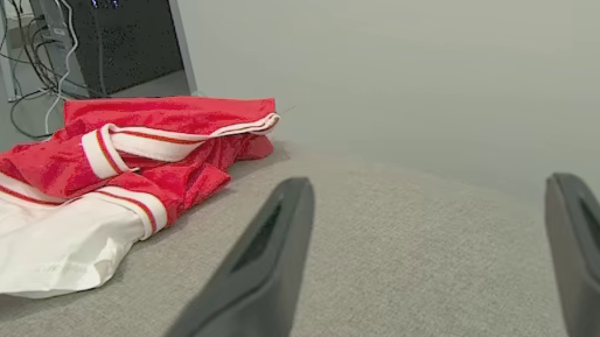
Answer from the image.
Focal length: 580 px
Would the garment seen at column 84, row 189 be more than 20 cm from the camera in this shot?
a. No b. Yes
b
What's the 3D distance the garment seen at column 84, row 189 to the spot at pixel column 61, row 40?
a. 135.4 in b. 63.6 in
b
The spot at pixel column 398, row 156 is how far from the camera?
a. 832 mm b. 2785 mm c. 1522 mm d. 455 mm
a
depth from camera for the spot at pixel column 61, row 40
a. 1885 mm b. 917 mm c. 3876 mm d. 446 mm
a
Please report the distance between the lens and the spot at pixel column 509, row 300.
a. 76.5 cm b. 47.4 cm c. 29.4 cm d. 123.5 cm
c
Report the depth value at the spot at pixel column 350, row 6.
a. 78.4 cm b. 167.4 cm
a
